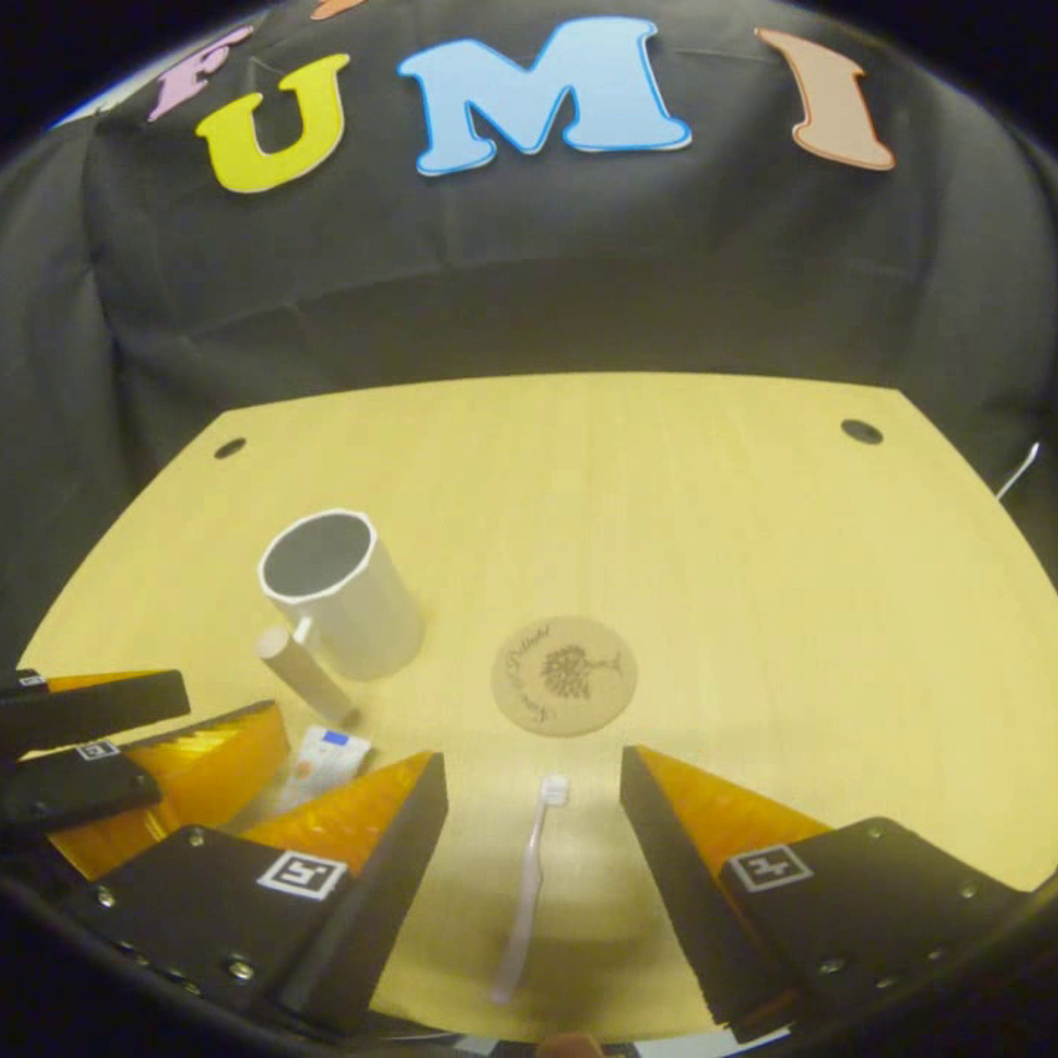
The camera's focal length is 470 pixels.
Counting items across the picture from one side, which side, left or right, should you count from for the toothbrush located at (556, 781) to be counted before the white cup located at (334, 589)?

right

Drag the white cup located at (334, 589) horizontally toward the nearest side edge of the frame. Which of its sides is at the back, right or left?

right

